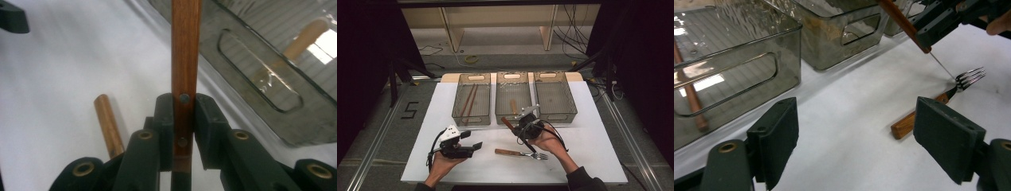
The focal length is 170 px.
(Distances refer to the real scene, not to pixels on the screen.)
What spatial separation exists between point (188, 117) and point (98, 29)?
202 mm

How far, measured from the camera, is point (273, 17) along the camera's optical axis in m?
0.221

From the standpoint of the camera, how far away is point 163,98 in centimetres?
9.1

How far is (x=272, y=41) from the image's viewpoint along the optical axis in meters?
0.208

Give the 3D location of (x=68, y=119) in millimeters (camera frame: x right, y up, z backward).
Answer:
(-108, -26, -185)

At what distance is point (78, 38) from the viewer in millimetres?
226

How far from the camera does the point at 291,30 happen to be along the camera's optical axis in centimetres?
21.2

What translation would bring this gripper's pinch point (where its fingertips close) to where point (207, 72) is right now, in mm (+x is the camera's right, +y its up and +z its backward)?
(36, 33, -86)

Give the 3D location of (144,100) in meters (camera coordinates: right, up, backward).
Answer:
(-0.025, -0.006, -0.189)

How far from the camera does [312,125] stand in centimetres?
12.1

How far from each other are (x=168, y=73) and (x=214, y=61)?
0.176ft

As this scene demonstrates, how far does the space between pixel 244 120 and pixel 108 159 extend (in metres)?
0.141

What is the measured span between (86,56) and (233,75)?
0.578 feet

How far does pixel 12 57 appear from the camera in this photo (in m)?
0.219

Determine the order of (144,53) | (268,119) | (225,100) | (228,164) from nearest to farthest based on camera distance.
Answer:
1. (228,164)
2. (268,119)
3. (225,100)
4. (144,53)

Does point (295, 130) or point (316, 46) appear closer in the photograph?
point (295, 130)

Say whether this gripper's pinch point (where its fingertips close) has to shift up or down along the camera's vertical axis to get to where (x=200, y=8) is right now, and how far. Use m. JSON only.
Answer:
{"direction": "up", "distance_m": 0.046}

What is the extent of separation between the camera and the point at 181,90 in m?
0.085

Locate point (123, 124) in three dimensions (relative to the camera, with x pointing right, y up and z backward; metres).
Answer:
(-0.047, -0.030, -0.180)

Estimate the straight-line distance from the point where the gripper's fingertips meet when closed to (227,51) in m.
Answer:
0.082

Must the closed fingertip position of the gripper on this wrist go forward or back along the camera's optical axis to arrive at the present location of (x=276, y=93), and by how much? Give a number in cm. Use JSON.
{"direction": "forward", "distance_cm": 2.7}

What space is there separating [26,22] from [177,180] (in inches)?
5.92

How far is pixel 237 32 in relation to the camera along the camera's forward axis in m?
0.133

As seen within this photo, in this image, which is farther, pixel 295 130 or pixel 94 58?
pixel 94 58

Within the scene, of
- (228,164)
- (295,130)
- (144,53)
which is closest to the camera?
(228,164)

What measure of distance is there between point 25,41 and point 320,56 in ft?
1.205

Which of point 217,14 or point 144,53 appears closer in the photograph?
point 217,14
